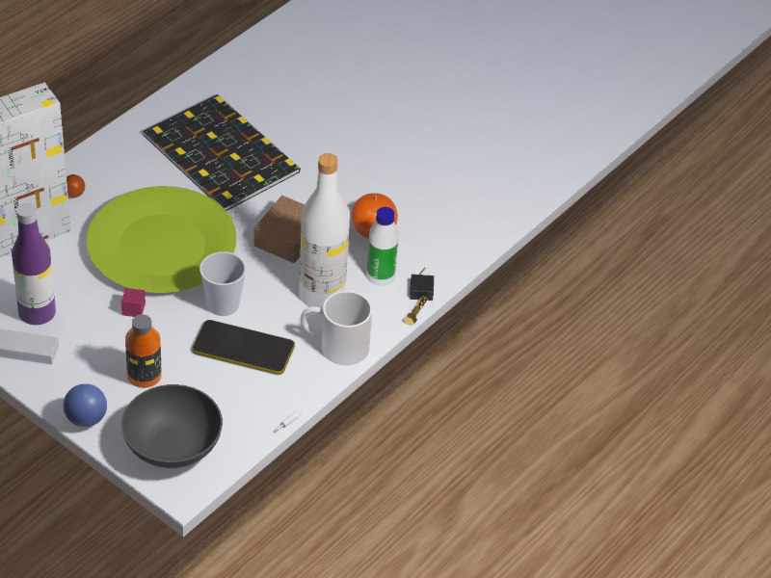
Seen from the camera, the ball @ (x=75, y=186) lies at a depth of 3.43m.
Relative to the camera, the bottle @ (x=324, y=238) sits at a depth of 3.19m.
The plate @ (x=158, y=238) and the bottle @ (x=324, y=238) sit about 0.35m from each other.
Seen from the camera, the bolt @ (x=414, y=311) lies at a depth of 3.30m.
